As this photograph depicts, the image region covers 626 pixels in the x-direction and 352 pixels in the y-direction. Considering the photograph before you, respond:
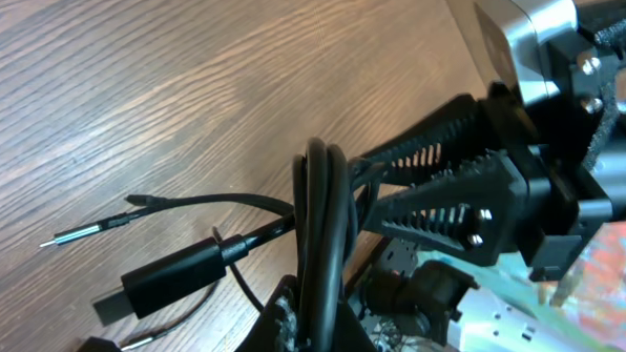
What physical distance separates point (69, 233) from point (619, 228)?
1063 millimetres

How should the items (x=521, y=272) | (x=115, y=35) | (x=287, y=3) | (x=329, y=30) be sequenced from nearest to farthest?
(x=115, y=35), (x=287, y=3), (x=329, y=30), (x=521, y=272)

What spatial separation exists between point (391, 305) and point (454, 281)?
0.261 ft

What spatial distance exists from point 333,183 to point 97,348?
35.1 centimetres

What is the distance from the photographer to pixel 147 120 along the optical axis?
0.372 m

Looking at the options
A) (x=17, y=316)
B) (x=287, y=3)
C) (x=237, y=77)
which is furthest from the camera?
(x=287, y=3)

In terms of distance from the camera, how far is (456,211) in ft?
0.580

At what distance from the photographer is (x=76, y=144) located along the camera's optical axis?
0.334m

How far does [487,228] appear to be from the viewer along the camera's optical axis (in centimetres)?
16.6

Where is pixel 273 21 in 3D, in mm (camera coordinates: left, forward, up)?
(55, 472, 214)

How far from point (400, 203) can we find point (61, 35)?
0.366 meters

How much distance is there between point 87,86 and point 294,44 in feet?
0.879

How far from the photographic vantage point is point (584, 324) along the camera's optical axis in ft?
3.433

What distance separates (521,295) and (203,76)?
123.3cm

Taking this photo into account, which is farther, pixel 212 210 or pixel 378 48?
pixel 378 48

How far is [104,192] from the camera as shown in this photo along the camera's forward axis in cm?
34.4

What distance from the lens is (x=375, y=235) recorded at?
54.6cm

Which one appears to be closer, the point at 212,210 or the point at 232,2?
the point at 212,210

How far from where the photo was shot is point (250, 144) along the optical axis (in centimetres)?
44.0

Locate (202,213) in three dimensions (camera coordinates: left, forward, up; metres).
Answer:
(0.129, 0.399, -0.044)

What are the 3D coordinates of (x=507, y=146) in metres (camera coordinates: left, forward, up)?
(-0.092, 0.160, 0.014)

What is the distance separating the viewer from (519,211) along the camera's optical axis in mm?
152

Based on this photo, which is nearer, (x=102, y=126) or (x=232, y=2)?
(x=102, y=126)
